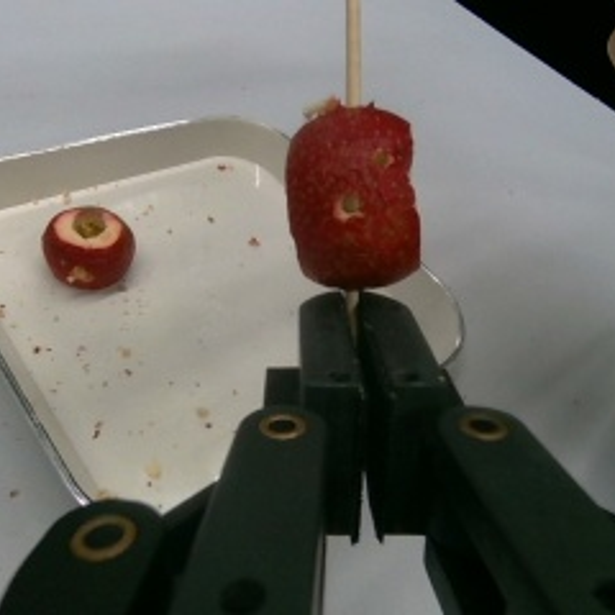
Which way in the image, up or down, should the robot move the tray at (134,360) to put it at the fruit at (85,237)?
A. down B. up
B

Which way must the fruit at (85,237) move to be centred horizontally in the photo, right or left?
A. left B. right
B

Considering only width, is the fruit at (85,237) too wide to pass between fingers opened to 0.01 m?
A. Yes B. No
A

